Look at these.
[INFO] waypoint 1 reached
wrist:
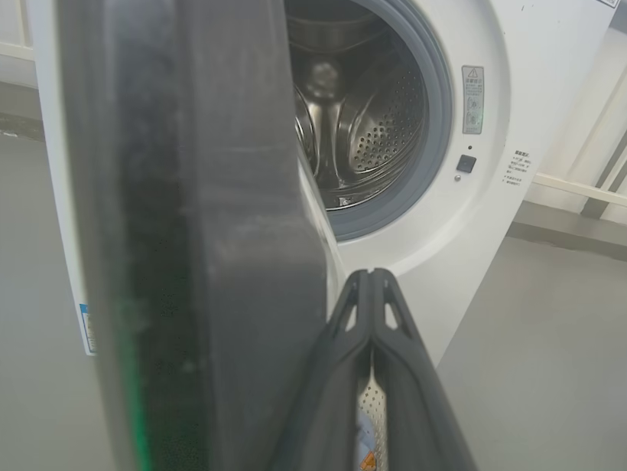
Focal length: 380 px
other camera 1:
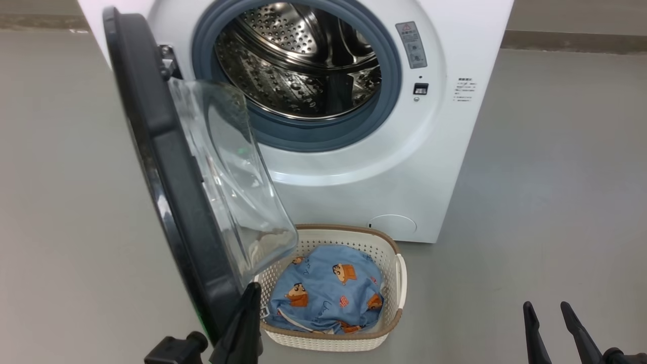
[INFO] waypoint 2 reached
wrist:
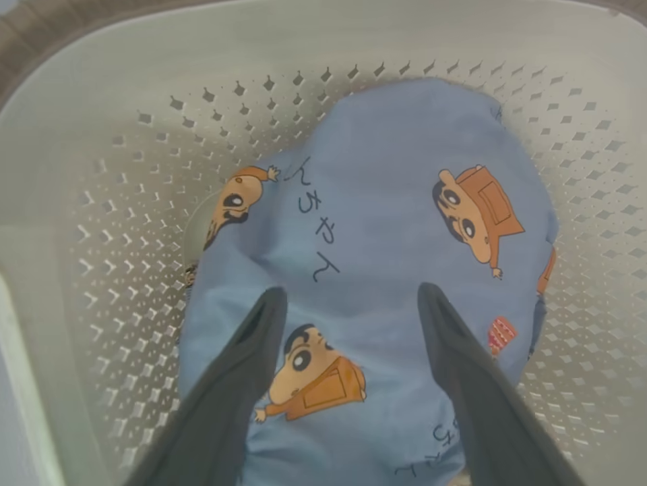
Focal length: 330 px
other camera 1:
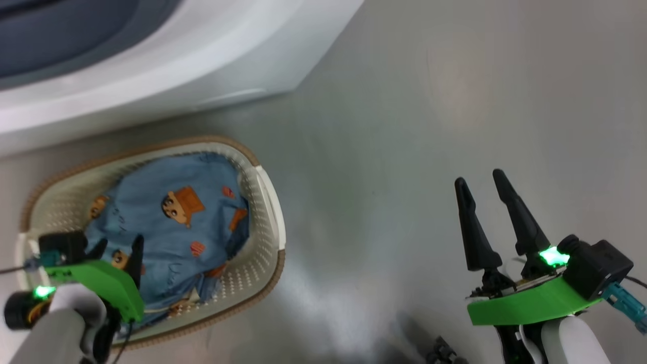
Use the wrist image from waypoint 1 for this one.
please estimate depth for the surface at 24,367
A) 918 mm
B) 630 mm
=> B
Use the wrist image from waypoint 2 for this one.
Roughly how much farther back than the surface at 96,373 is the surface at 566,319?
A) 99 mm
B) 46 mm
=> B
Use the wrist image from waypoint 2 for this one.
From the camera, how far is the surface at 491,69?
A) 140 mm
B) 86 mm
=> A
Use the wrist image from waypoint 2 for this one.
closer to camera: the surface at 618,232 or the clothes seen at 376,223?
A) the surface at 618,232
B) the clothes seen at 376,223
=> B
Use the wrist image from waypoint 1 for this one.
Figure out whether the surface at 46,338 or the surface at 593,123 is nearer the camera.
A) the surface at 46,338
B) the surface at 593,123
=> A
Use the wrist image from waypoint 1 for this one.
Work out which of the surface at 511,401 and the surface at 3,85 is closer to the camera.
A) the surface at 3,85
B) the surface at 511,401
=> B
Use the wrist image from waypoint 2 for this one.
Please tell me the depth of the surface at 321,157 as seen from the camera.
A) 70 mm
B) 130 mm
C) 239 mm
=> B
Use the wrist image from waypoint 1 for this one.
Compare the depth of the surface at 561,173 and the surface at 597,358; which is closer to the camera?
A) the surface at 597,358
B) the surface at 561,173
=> A
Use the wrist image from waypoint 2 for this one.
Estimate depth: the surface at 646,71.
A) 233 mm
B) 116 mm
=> B
